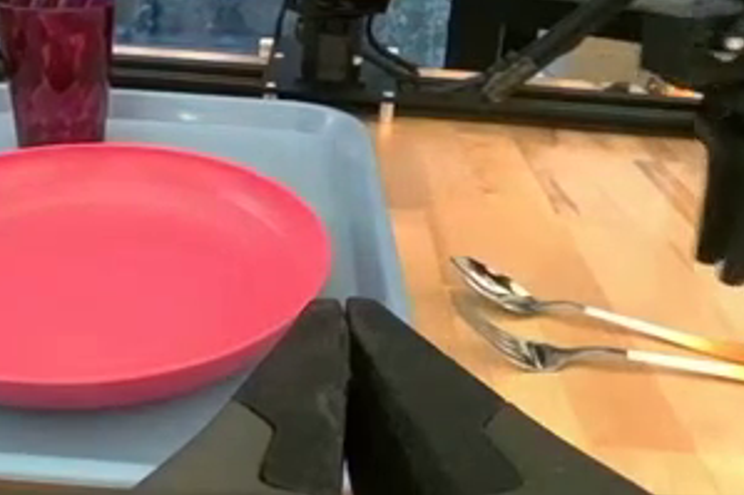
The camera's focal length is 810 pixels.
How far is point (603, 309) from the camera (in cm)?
45.9
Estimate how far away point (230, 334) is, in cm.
41.3
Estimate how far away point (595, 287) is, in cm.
49.6
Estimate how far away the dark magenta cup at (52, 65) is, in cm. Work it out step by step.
Physical size ~ 7.5 cm
Edges: (6, 65), (108, 65)
Size in the image = 108 - 6 = 102 px
Distance from the camera = focal length * physical size / size in the image = 810 * 7.5 / 102 = 59.6 cm
